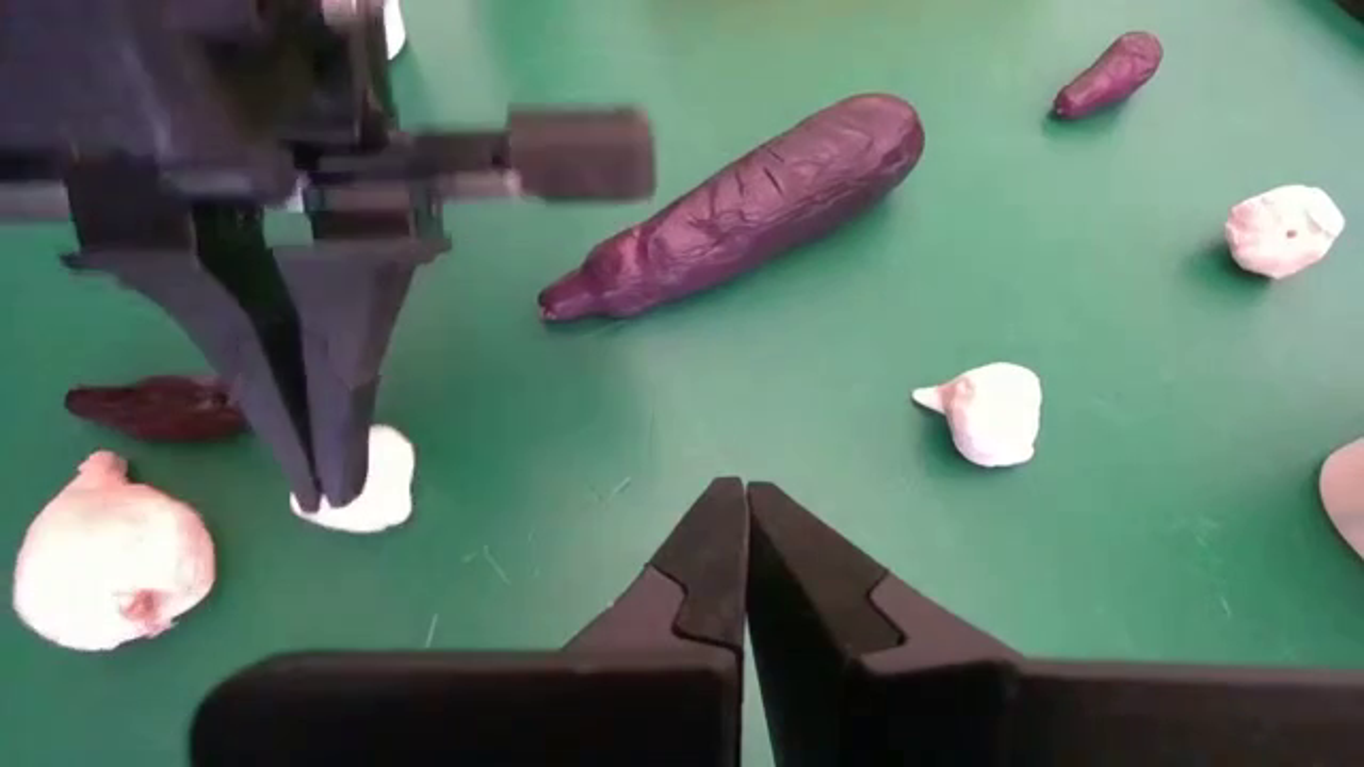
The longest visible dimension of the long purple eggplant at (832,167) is 15 cm.
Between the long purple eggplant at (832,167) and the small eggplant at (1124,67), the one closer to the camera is the long purple eggplant.
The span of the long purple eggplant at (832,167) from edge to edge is 4 cm.
